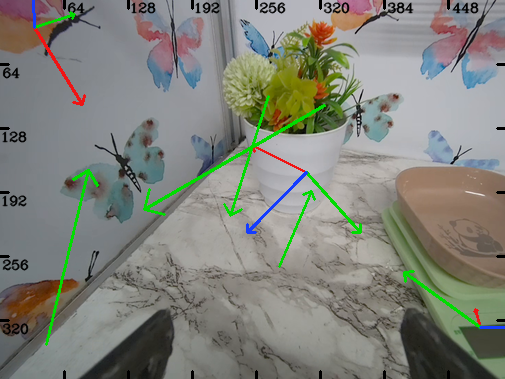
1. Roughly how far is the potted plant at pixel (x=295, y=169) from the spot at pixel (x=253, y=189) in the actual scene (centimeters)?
11.5
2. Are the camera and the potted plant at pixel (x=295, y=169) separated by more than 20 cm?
Yes.
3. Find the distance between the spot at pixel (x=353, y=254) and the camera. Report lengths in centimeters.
24.6
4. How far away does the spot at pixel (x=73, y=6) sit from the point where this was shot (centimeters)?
26.1
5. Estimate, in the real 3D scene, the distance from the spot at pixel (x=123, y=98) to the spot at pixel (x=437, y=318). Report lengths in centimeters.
40.8
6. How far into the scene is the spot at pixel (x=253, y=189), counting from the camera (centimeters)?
35.8
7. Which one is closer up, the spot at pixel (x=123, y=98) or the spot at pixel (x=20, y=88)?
spot at pixel (x=20, y=88)
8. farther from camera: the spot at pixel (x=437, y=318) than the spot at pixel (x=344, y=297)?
No.
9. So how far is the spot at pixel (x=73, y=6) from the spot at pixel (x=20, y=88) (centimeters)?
9.5
